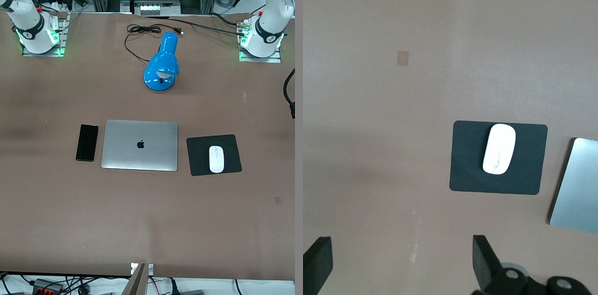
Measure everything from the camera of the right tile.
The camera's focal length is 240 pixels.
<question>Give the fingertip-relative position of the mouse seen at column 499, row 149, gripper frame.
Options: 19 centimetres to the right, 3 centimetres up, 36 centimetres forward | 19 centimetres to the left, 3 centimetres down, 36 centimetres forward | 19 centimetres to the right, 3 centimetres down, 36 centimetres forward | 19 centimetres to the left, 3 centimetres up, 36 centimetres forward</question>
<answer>19 centimetres to the right, 3 centimetres up, 36 centimetres forward</answer>
